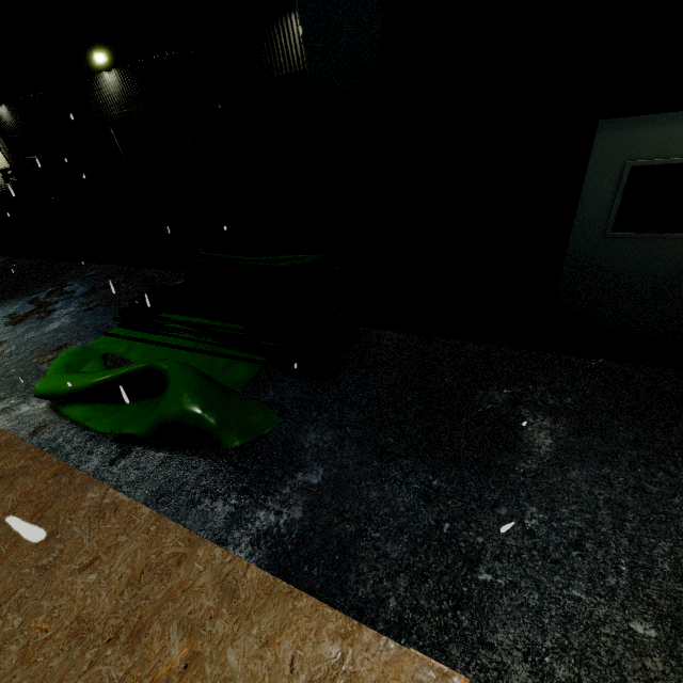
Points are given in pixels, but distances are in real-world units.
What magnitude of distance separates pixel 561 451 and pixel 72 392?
6126 millimetres

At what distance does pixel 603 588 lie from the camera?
2494mm

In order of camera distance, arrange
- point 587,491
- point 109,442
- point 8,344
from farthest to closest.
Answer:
point 8,344 → point 109,442 → point 587,491

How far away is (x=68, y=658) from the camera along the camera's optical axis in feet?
3.89

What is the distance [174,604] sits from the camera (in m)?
1.27

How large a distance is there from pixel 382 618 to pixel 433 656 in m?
0.40

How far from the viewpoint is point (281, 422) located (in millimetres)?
4266

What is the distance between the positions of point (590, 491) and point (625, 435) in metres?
0.83

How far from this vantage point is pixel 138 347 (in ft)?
20.1

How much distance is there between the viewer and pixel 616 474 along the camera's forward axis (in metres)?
3.14

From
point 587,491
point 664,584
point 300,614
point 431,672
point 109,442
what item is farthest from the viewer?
point 109,442

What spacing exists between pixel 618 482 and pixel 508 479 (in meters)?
0.92

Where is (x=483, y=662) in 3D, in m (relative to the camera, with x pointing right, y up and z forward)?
(0.95, -2.14, 2.28)

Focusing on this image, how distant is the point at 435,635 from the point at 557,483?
5.56ft

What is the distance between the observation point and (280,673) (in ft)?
3.51

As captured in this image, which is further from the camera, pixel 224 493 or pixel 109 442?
pixel 109 442

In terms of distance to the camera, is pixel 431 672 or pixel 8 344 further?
pixel 8 344

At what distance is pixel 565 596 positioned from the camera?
2494 millimetres

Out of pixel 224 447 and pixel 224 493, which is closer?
pixel 224 493

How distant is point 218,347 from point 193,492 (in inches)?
101

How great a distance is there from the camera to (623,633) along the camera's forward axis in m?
2.29

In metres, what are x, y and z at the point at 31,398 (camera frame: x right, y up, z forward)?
(-4.97, -0.91, 5.47)

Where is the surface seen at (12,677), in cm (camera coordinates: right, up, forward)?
(-113, -115, 117)
